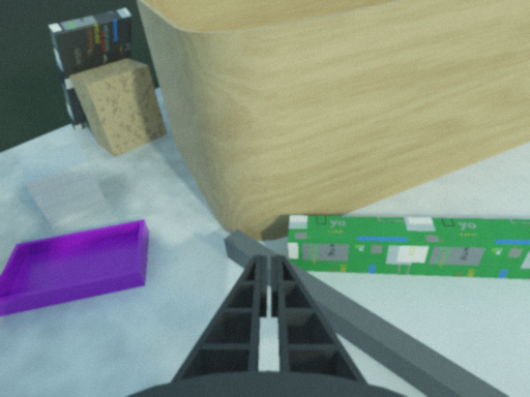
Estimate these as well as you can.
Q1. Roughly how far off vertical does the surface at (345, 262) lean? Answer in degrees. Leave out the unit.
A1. 0

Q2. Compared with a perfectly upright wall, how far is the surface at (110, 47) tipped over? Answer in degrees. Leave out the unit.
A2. 35

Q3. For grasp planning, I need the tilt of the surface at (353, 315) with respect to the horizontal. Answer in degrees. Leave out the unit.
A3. 0

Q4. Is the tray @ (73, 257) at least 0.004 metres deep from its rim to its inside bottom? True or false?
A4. true

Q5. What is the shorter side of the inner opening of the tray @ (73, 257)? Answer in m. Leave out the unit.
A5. 0.036

